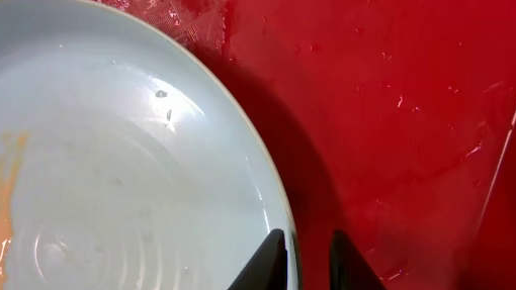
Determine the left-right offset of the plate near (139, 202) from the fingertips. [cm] left 6.3 centimeters
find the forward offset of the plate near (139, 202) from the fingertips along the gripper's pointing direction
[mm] 27 millimeters
